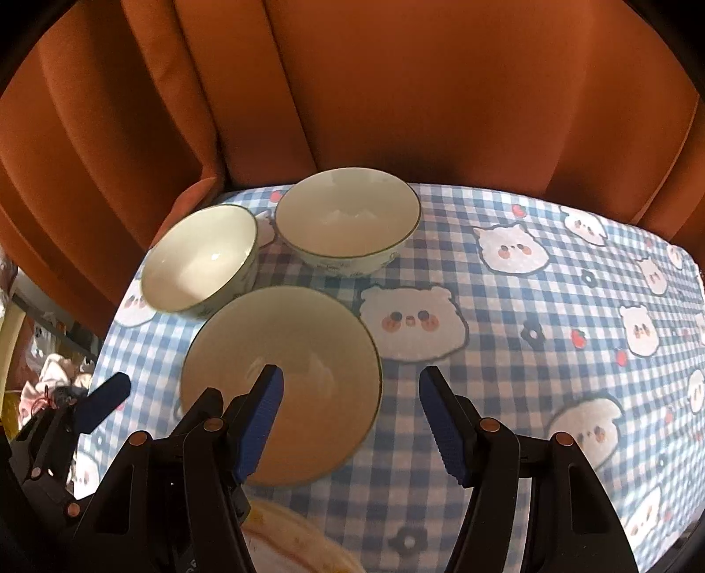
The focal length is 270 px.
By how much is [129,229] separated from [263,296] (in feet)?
1.27

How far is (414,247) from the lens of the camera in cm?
28.4

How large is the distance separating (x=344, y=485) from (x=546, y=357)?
0.21 meters

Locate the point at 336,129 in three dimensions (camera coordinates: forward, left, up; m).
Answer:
(0.283, 0.017, 0.210)

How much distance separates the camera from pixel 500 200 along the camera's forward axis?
0.32 m

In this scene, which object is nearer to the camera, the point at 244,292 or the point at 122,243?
the point at 244,292

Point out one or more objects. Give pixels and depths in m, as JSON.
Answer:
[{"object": "bench", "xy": [507, 375], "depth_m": 0.202}]

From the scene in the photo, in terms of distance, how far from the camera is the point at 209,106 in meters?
0.22

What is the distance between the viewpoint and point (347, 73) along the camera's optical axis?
0.698 feet

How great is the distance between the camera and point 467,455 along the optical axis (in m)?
0.06

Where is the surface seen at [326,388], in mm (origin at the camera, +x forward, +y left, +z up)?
(175, 16, -57)

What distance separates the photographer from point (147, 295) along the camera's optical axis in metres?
0.19

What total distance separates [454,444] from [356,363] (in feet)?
0.30

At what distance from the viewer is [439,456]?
175 mm

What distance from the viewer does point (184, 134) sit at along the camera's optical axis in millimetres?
227

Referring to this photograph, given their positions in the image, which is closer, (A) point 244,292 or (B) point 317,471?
(B) point 317,471

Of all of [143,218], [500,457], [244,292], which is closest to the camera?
[500,457]

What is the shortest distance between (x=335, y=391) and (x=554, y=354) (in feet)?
0.69
